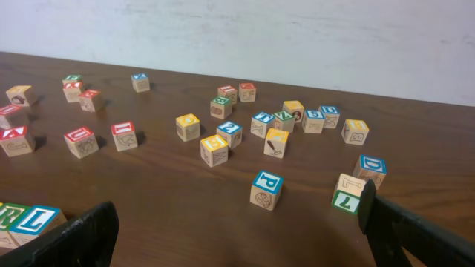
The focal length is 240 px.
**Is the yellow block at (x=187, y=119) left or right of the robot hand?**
Left

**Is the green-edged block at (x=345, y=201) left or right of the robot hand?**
Right

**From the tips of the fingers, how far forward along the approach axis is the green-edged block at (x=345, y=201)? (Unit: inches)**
5.9 in

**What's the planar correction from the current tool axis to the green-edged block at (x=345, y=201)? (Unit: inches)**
5.0 in to the right, then 4.6 in down

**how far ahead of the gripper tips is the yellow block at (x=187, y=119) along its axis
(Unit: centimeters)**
28.5 cm

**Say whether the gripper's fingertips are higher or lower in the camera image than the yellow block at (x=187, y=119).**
Lower

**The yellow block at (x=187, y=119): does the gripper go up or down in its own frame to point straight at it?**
Down

